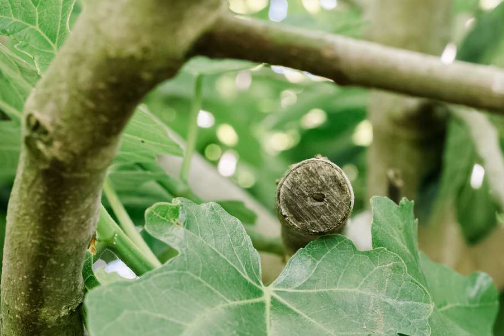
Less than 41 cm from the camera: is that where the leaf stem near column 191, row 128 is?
no
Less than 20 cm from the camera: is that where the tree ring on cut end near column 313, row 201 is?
no
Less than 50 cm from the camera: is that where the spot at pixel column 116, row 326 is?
yes
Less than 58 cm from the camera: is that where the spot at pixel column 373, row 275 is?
yes
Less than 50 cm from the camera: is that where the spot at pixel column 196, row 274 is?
yes
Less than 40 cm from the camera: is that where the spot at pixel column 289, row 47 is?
yes
